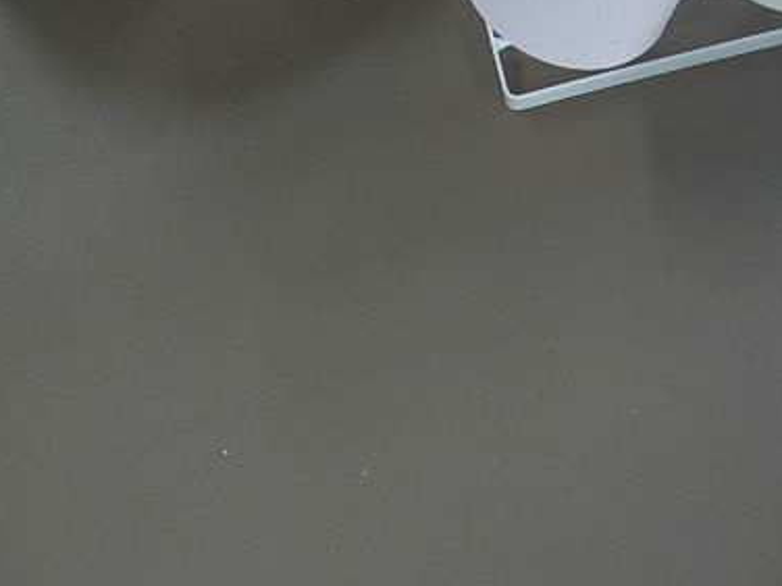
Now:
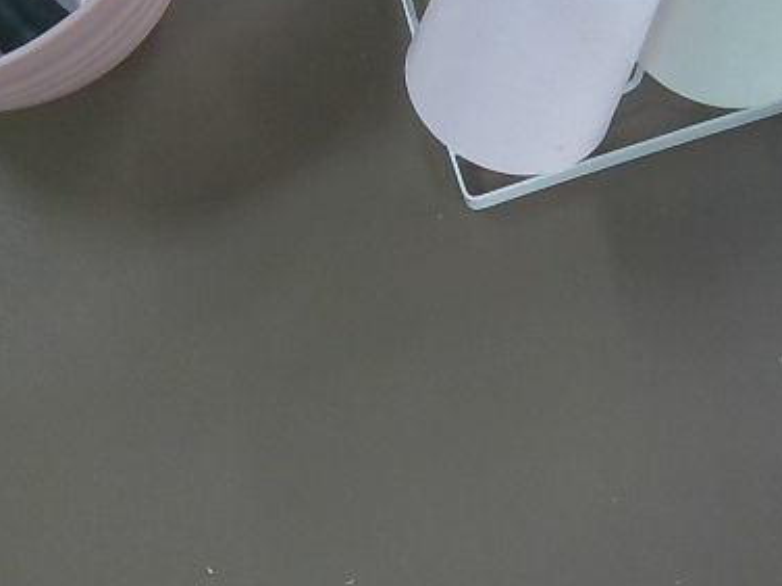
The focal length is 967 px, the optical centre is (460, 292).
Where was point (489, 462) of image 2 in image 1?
[512, 367]
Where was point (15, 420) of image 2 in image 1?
[36, 294]
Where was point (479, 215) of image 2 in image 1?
[518, 116]
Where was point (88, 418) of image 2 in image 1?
[109, 296]
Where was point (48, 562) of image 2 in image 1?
[64, 436]
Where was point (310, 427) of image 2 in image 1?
[333, 320]
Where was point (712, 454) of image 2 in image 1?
[737, 373]
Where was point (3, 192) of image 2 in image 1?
[31, 61]
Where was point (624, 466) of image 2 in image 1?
[648, 380]
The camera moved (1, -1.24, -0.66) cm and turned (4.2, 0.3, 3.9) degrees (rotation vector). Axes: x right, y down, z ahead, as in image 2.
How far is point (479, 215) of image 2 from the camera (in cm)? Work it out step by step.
In image 1: (518, 116)
Lens distortion: small
With the camera's turn undone = (518, 116) rotated by (-4.2, -0.3, -3.9) degrees = (503, 185)
Parallax in y = 185 - 215 = -30 px
Pixels from centre = 185 - 292 = -107 px
Depth = (focal length × move down - pixels from centre × move ahead) / parallax = (967 × (-1.24) - (-107) × (-0.66)) / (-30) = (-1199.08 - 70.62) / (-30) = -1269.7 / (-30) = 42.3 cm
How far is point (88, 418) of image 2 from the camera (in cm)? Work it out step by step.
In image 1: (109, 296)
Lens distortion: small
With the camera's turn undone = (109, 296) rotated by (-4.2, -0.3, -3.9) degrees = (105, 391)
Parallax in y = 391 - 418 = -27 px
Pixels from centre = 391 - 292 = 99 px
Depth = (focal length × move down - pixels from centre × move ahead) / parallax = (967 × (-1.24) - 99 × (-0.66)) / (-27) = (-1199.08 - (-65.34)) / (-27) = -1133.74 / (-27) = 42.0 cm
